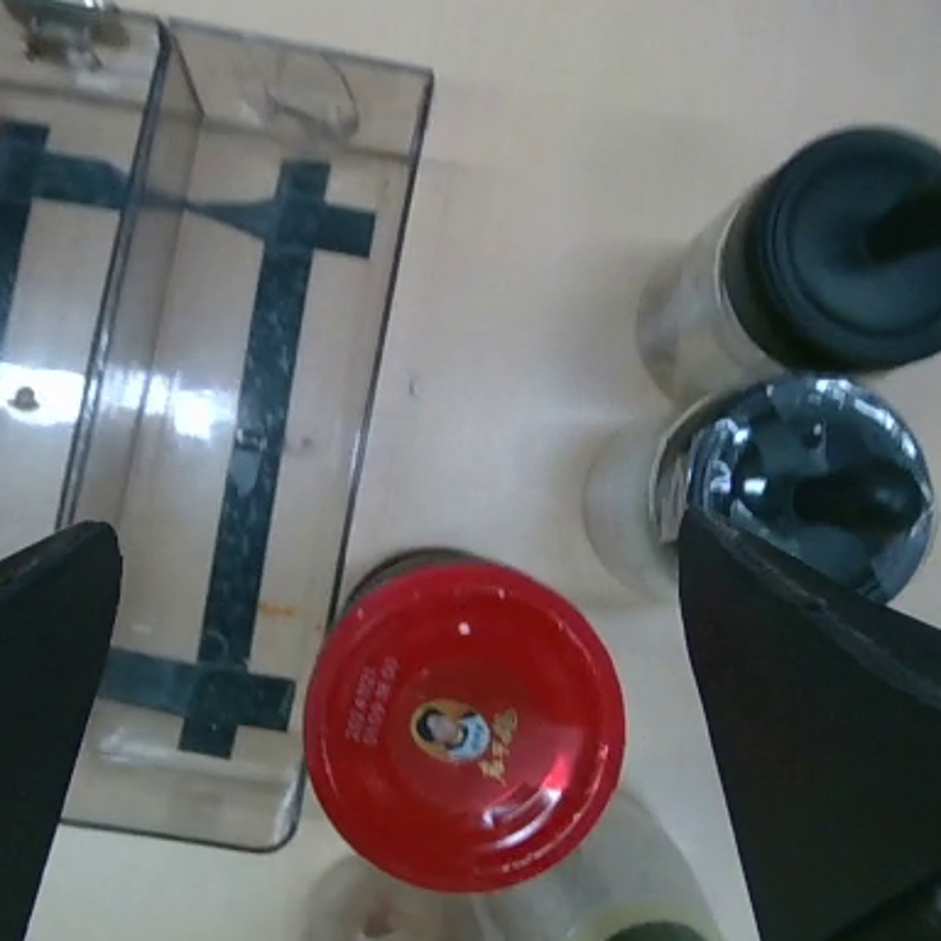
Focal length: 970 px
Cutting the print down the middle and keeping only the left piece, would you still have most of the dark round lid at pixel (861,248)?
no
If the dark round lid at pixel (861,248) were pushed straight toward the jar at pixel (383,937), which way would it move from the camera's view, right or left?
left
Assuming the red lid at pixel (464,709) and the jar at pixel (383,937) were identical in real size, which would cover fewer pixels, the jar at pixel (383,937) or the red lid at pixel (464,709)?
the jar
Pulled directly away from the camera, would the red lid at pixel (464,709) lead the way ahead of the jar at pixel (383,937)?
no
